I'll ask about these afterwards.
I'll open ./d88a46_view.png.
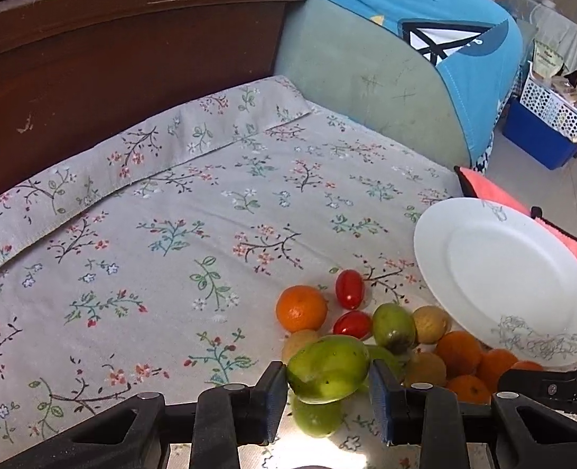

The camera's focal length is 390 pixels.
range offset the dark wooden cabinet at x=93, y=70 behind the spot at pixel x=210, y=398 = 18.1cm
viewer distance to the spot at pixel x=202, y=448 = 7.1cm
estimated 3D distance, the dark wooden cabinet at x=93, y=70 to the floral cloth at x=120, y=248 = 15.1cm
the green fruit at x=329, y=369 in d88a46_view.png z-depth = 14.1cm
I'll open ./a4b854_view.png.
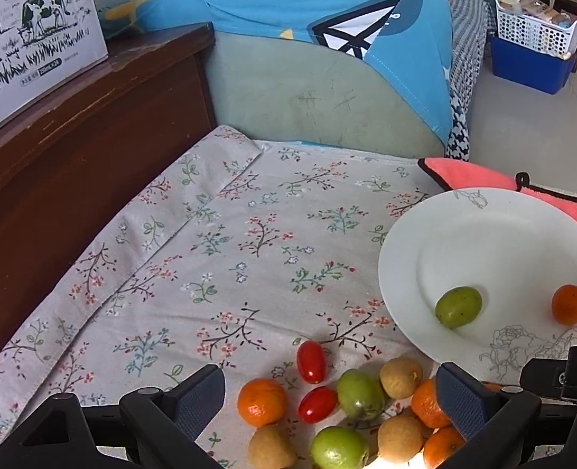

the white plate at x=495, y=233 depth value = 31.9cm
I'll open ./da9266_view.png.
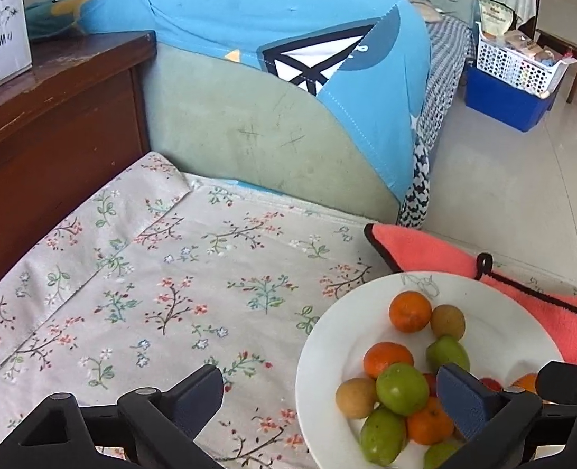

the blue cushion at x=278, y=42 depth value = 34.0cm
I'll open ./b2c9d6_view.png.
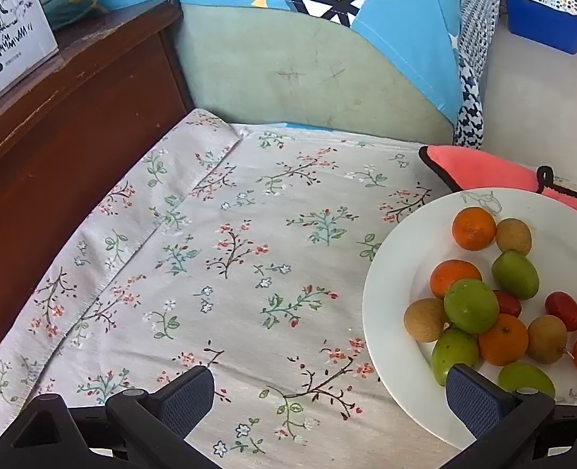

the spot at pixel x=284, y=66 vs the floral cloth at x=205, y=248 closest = The floral cloth at x=205, y=248
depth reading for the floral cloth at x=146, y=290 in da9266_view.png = 32.3cm
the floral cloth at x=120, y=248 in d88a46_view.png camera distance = 27.5cm
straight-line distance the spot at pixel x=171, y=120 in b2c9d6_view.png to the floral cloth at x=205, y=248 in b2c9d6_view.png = 19.8cm
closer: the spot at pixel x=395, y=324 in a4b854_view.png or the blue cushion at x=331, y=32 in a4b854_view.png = The spot at pixel x=395, y=324 in a4b854_view.png
